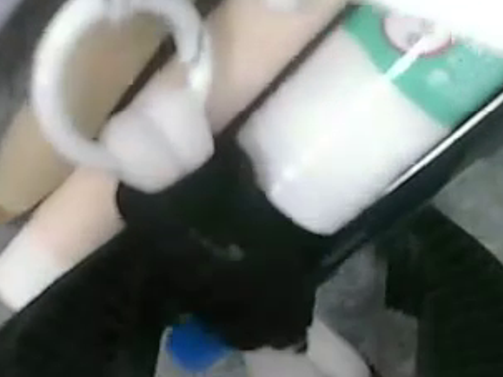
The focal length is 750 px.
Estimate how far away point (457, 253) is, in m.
0.109
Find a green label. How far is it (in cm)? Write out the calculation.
Position in the image: (452, 78)
Edges: (344, 26), (489, 101)
Apparent span = √((489 − 344)² + (101 − 26)²) = 163 px
True span ≈ 2.0 cm
Distance from the camera = focal length × true span ÷ apparent span = 750 × 2.0 ÷ 163 = 9.2 cm
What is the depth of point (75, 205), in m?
0.108
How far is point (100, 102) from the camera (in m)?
0.095
